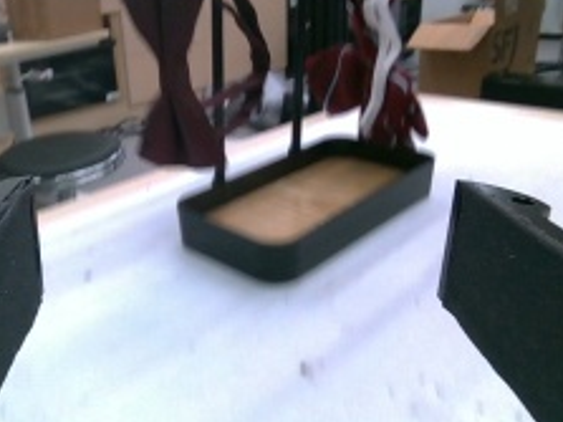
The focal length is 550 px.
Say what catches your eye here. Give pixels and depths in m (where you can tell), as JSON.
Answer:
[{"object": "dark tie", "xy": [177, 72]}, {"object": "tray", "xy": [309, 205], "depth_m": 0.415}]

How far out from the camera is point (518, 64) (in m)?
2.440

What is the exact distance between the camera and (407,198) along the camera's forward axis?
0.425 meters

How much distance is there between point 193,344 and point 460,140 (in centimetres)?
39.6

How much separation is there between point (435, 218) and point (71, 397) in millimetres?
281

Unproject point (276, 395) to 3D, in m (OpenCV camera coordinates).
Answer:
(-0.004, 0.083, 0.254)

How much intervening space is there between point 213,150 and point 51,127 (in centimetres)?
254.6

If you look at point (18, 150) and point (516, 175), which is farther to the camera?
point (18, 150)

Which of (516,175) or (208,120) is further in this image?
(516,175)

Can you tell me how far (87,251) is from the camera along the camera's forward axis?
370 mm

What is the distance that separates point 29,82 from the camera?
93.85 inches

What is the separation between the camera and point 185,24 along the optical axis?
281mm

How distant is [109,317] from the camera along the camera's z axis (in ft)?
0.995

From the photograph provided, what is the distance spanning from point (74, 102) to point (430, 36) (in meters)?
1.706

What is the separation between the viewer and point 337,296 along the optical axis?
32.6 cm

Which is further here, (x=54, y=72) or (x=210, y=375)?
(x=54, y=72)

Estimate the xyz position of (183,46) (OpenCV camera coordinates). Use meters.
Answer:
(-0.053, -0.088, 0.287)

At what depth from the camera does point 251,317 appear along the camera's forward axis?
1.007 feet
